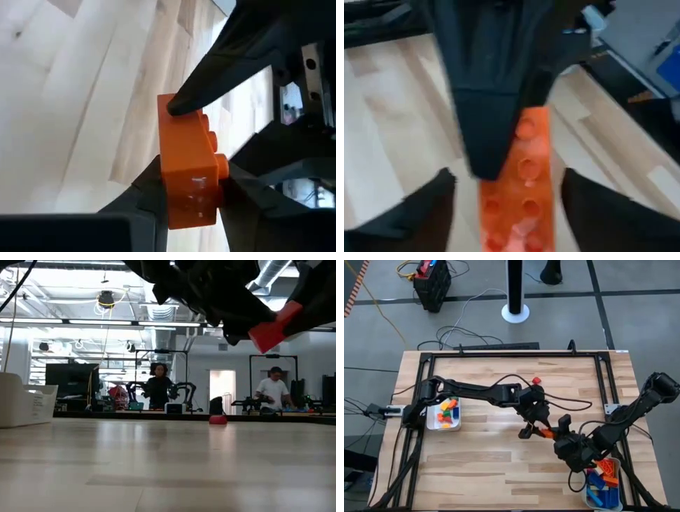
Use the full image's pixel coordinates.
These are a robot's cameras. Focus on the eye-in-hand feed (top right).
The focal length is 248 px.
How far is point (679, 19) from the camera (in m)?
1.624
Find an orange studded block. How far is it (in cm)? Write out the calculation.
Location: (522, 199)
Endpoints: (480, 186), (551, 183)
Size in pixels = √((551 - 480)² + (186 - 183)²) = 71 px
Physical size ≈ 2.8 cm
Distance from the camera = focal length × physical size / size in pixels = 248 × 2.8 / 71 = 9.8 cm
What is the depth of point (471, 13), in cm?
8.4
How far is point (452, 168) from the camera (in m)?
0.252
